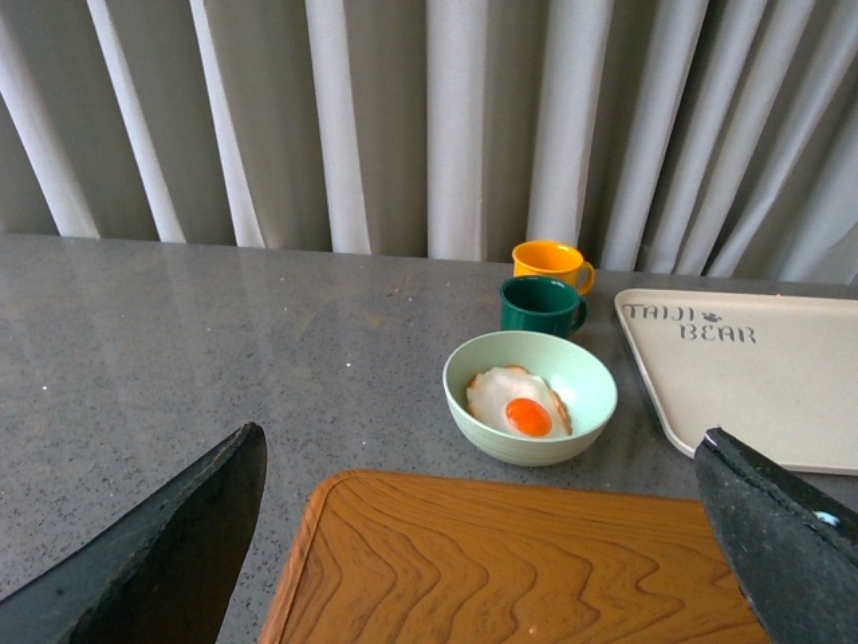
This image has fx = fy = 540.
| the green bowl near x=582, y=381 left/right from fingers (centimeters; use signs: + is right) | 12 |
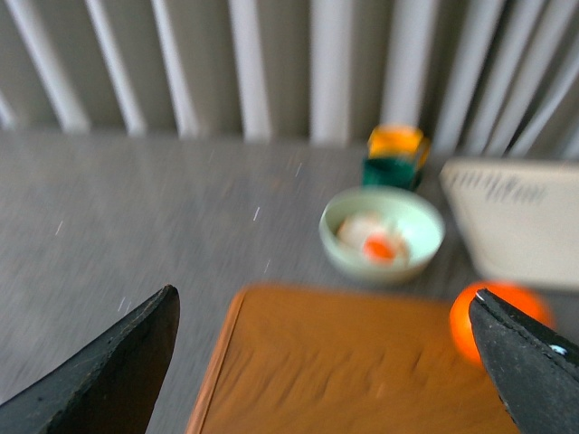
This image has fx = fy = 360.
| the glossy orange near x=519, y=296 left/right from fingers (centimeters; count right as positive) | 18 |
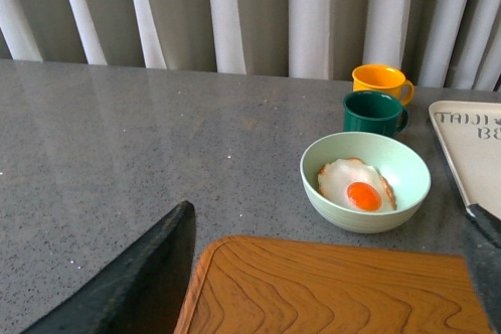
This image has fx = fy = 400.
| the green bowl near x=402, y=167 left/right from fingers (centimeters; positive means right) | 11 |
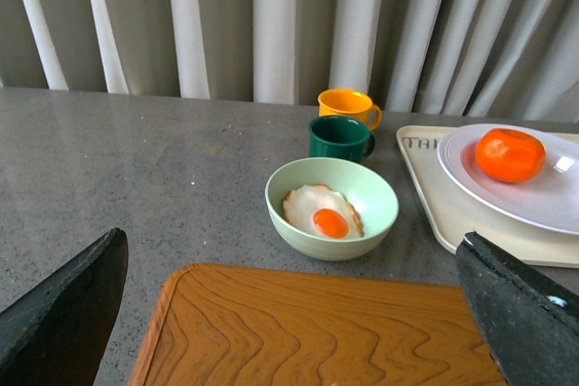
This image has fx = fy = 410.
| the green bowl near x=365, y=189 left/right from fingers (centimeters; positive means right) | 11 |
